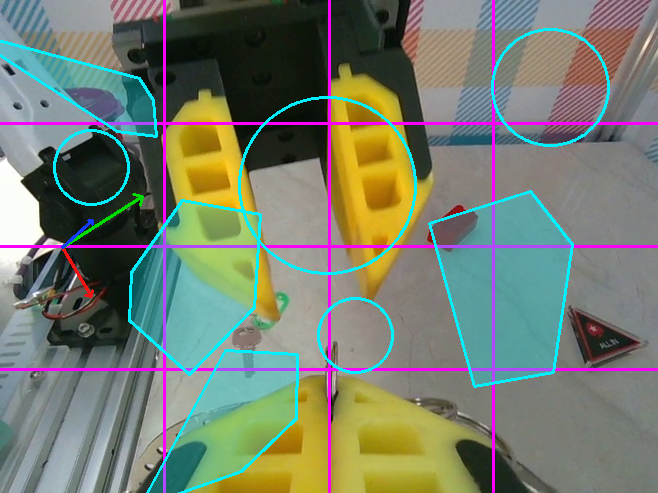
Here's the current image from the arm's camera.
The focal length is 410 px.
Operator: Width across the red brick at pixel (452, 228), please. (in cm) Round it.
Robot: 4 centimetres
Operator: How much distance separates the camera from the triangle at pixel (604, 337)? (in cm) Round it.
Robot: 37 centimetres
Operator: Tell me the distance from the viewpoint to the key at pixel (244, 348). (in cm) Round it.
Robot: 37 centimetres
